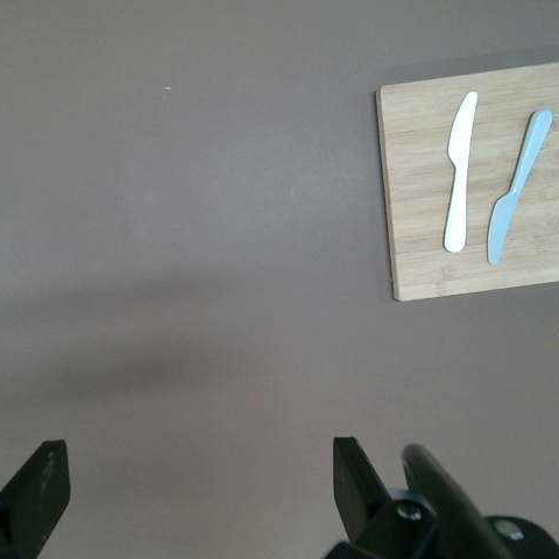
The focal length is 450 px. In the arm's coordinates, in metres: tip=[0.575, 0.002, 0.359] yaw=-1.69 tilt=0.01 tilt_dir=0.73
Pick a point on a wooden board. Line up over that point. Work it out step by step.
Wooden board: pixel (424, 234)
Spot straight below the gripper: (221, 300)
Error right in the image ≈ 0.228 m
Error up in the image ≈ 0.074 m
Image right, in the arm's axes = (cos(yaw), sin(yaw)) = (cos(-1.69), sin(-1.69)) = (-0.119, -0.993)
Image up, in the arm's axes = (-sin(yaw), cos(yaw)) = (0.993, -0.119)
Move = error right * image right + error up * image up = 0.228 * (-0.119, -0.993) + 0.074 * (0.993, -0.119) = (0.046, -0.235) m
Target = tip + move = (0.575, 0.002) + (0.046, -0.235) = (0.621, -0.233) m
Length of the move = sqrt(0.046^2 + (-0.235)^2) = 0.239 m
Lined up already (within 0.02 m)? 0.239 >= 0.02, so no
